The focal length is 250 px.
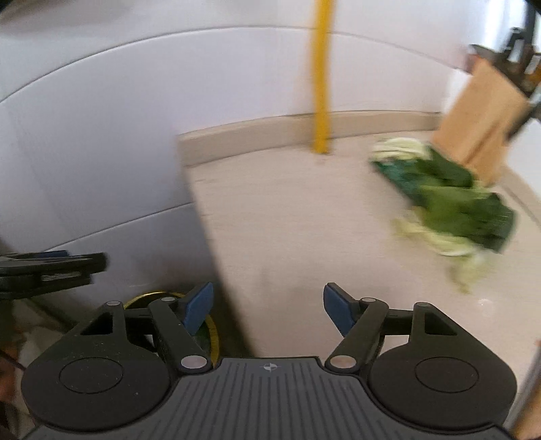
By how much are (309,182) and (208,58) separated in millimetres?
181

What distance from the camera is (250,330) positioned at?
17.2cm

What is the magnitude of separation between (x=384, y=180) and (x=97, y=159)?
355mm

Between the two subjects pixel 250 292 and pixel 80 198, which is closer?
pixel 250 292

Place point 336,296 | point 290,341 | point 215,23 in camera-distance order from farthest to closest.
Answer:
point 215,23
point 290,341
point 336,296

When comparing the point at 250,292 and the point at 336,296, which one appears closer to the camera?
the point at 336,296

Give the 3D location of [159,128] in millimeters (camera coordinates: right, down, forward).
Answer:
(-127, -116, 251)

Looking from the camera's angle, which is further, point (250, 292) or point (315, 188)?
point (315, 188)

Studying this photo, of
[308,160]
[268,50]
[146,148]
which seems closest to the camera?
[268,50]

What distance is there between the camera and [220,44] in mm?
209

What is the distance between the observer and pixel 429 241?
225mm

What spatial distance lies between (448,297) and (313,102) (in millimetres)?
289

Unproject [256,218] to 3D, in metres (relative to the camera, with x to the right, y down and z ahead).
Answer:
(-0.014, -0.012, 0.243)

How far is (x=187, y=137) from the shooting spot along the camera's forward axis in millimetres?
266

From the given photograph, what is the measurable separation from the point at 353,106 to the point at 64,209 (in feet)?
1.454

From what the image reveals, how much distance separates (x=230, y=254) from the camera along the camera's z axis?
21.4 centimetres

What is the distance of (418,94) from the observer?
14.78 inches

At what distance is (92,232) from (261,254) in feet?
0.871

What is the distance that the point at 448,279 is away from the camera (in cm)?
20.8

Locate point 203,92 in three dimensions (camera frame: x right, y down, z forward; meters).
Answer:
(-0.075, -0.153, 0.244)

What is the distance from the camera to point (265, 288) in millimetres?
195

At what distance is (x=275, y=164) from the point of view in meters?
0.302

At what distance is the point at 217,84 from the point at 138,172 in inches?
5.56
